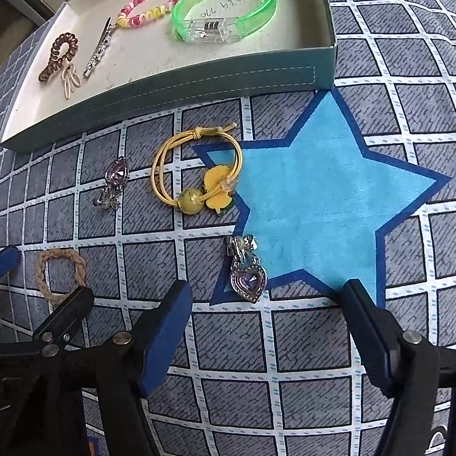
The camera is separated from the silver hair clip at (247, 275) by 5 inches.
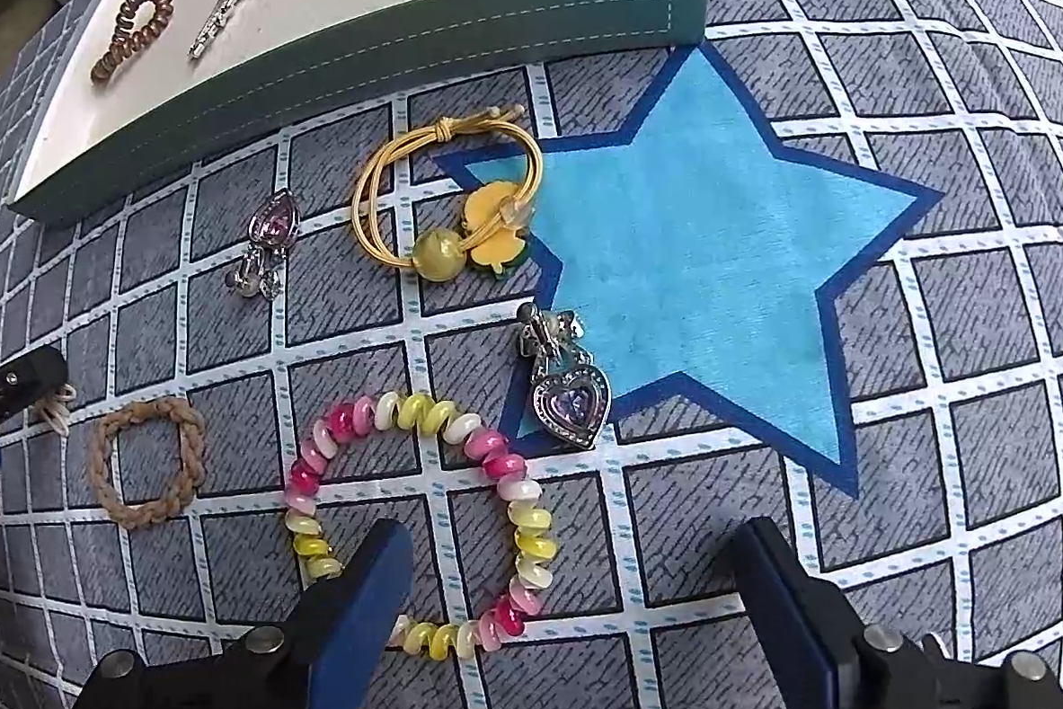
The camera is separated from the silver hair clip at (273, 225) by 6 inches.
